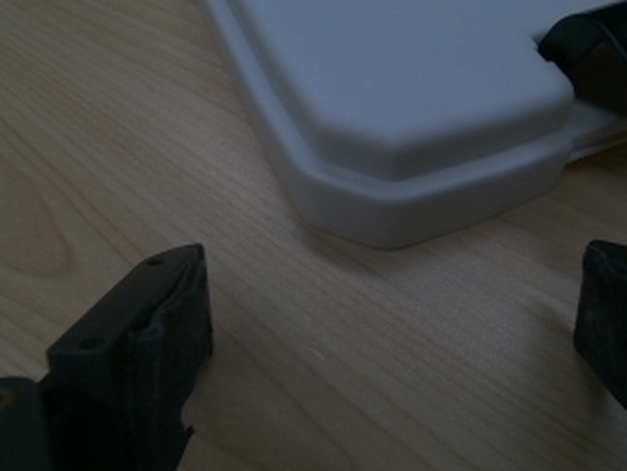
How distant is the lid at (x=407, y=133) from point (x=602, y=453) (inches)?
2.8 inches
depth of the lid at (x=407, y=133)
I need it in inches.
3.6 inches
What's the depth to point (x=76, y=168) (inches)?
5.0 inches
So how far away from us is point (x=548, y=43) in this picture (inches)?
3.9 inches
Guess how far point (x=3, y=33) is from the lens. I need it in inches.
6.1 inches
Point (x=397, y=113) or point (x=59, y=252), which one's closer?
point (x=397, y=113)
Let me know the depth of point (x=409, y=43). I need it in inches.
4.1 inches
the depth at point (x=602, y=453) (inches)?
3.6 inches
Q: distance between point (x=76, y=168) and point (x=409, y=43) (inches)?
3.3 inches
